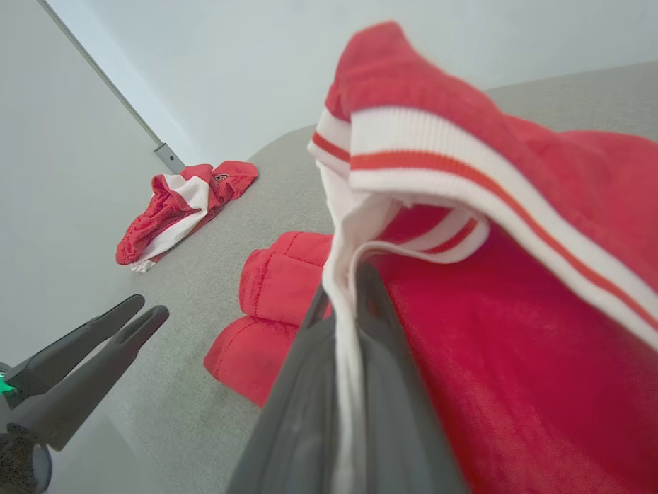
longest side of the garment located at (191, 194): 203 millimeters
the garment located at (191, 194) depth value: 437 millimeters
